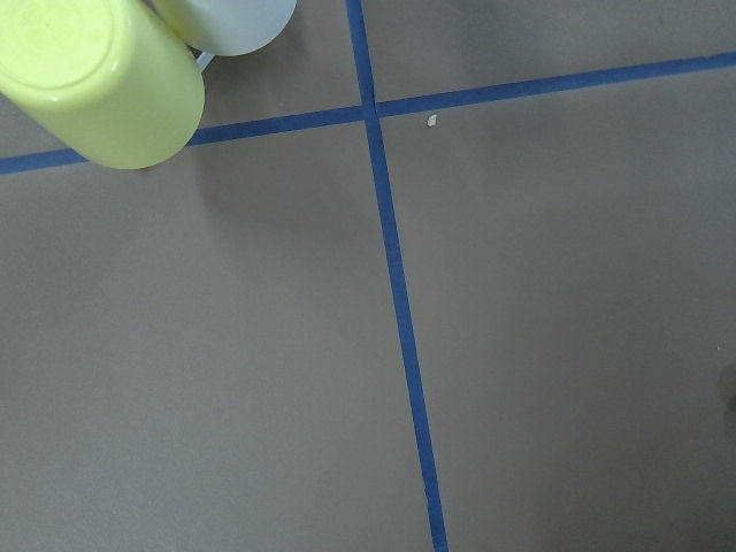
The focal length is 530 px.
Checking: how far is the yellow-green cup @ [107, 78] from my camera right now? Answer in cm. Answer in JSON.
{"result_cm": 18.5}
